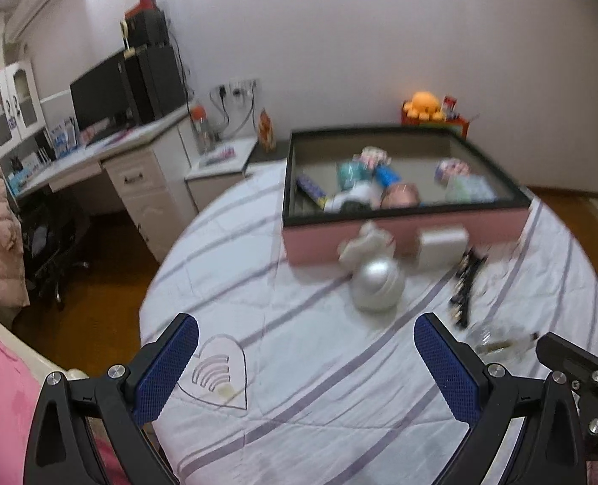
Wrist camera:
Q1. Say whether the heart logo located at (217, 372) sits closer to the lens than the white ornament located at (365, 246) does.
A1. Yes

Q2. Checking: how far is the white block located at (442, 244) from my camera right now?
A2. 21.0 cm

Q3. How far away from the viewer does the black hair clip located at (465, 287) sit?
A3. 19.8 cm

Q4. Find which of the pink box located at (403, 232) and the silver ball located at (377, 285) lies farther from the camera.
A4. The pink box

Q5. For this image, is the camera closer to the spot at pixel (239, 355) or not, when compared with the spot at pixel (434, 134)?
A5. Yes

Q6. Does the round table located at (310, 385) lie farther from the camera than the spot at pixel (113, 211)?
A6. No

Q7. How far away from the viewer does the spot at pixel (274, 420) sit?
A7. 14.6 cm

Q8. Please tell me the depth of the spot at pixel (418, 334) as seen from the camera.
A8. 10.0 cm

